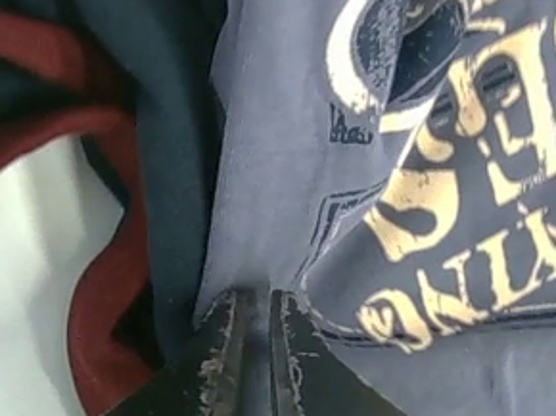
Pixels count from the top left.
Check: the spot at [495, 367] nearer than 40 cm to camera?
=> yes
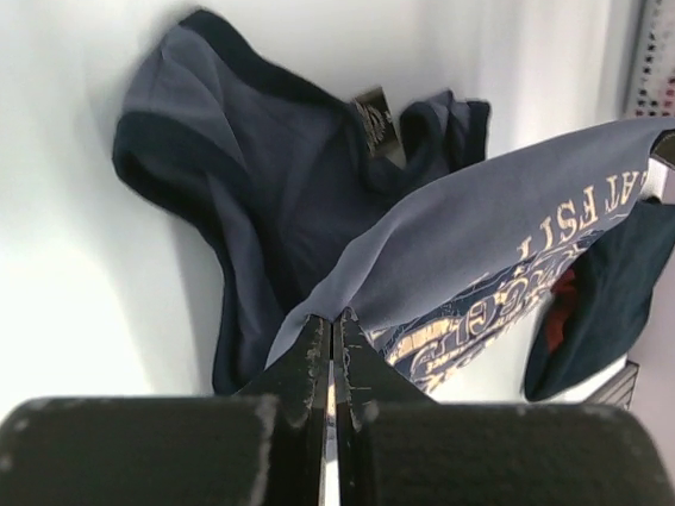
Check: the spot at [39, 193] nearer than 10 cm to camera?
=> no
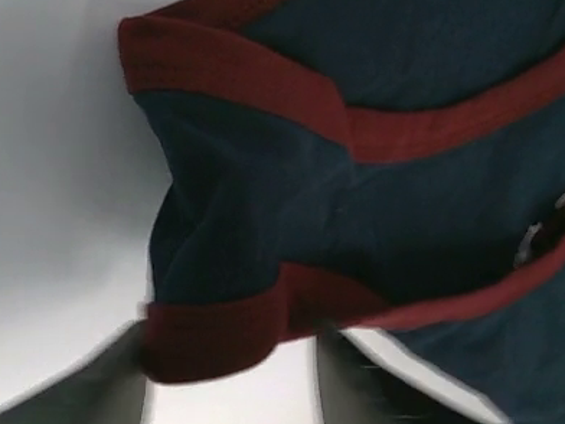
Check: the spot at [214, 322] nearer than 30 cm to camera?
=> yes
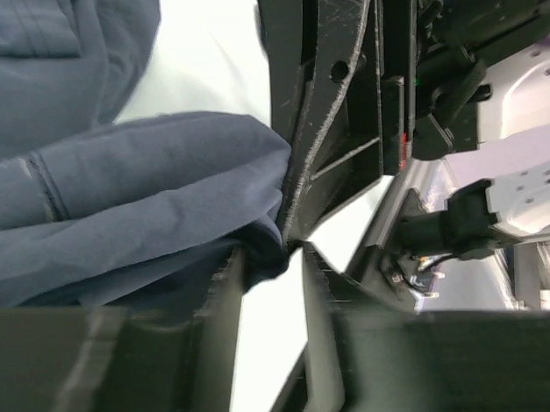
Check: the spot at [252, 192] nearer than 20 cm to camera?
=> yes
